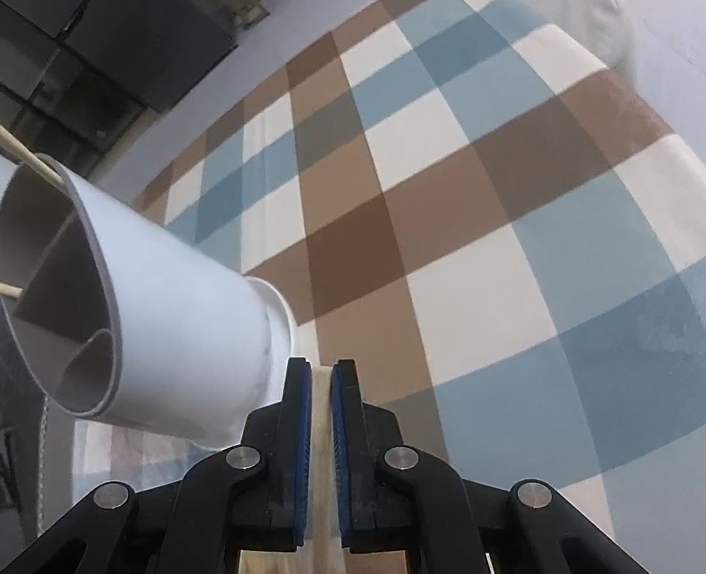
* **greater camera distance (the point at (58,76), the point at (523,493)):** The point at (58,76).
* **distance camera to the point at (360,471):** 0.081 m.
* **depth reading for the point at (525,125):** 0.221 m.
* **range to the point at (376,130):** 0.292 m.
* **point-to-point distance the point at (171,62)–the point at (376,130):** 1.667 m.
* **distance from camera to the point at (171,62):** 1.513 m.
* **true distance the point at (525,125) to the point at (523,493):** 0.211 m.
* **line length the point at (546,343) to the point at (360,471):** 0.126 m.
